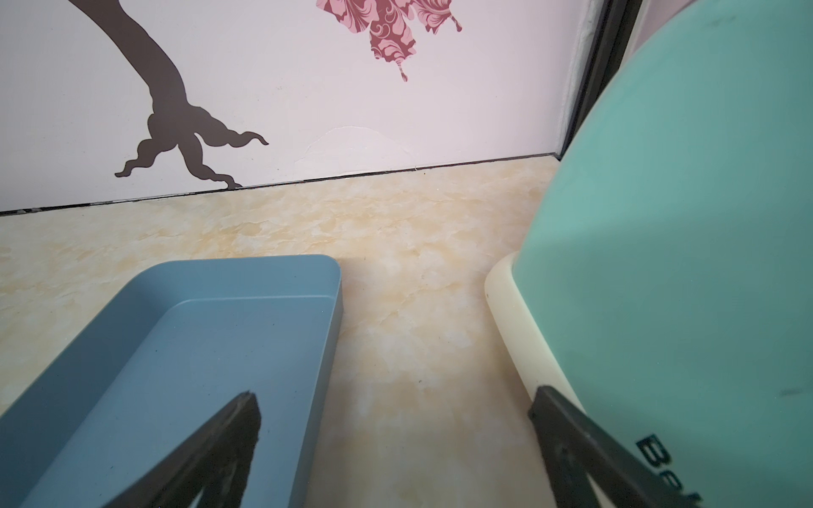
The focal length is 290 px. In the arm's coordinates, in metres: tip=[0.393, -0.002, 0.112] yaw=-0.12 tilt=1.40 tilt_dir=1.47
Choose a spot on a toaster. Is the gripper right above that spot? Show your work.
Toaster: pixel (683, 220)
Spot straight below the gripper: (415, 503)
Gap right in the image ≈ 0.097 m
Gap up in the image ≈ 0.034 m
Image right, in the arm's axes = (cos(yaw), sin(yaw)) = (cos(-0.12), sin(-0.12)) = (0.993, -0.120)
Image up, in the arm's axes = (-sin(yaw), cos(yaw)) = (0.120, 0.993)
Move = gap right * image right + gap up * image up = 0.097 * (0.993, -0.120) + 0.034 * (0.120, 0.993) = (0.100, 0.022) m
New position = tip + move = (0.393, -0.002) + (0.100, 0.022) = (0.493, 0.020) m
Distance to move = sqrt(0.100^2 + 0.022^2) = 0.102 m
Lined up (within 0.02 m)? 0.102 >= 0.02, so no
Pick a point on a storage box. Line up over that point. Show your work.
Storage box: pixel (247, 342)
Spot straight below the gripper: (415, 503)
Gap right in the image ≈ -0.134 m
Gap up in the image ≈ 0.098 m
Image right, in the arm's axes = (cos(yaw), sin(yaw)) = (cos(-0.12), sin(-0.12)) = (0.993, -0.120)
Image up, in the arm's axes = (-sin(yaw), cos(yaw)) = (0.120, 0.993)
Move = gap right * image right + gap up * image up = -0.134 * (0.993, -0.120) + 0.098 * (0.120, 0.993) = (-0.121, 0.113) m
New position = tip + move = (0.393, -0.002) + (-0.121, 0.113) = (0.272, 0.111) m
Distance to move = sqrt((-0.121)^2 + 0.113^2) = 0.166 m
Lined up already (within 0.02 m)? 0.166 >= 0.02, so no
